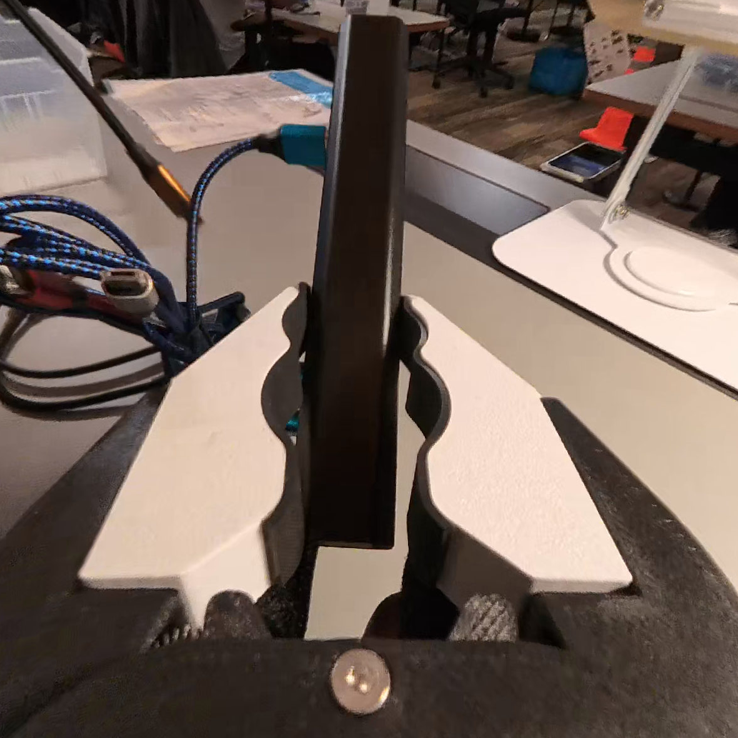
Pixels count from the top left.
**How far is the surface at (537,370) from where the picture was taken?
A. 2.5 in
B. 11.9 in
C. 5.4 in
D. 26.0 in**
B

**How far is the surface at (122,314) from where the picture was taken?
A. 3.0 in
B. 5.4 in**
B

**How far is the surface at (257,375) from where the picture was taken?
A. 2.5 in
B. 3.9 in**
B

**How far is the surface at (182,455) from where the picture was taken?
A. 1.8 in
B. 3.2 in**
B

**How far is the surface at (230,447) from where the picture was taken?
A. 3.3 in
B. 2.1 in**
A

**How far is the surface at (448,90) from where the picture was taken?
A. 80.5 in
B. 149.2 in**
B

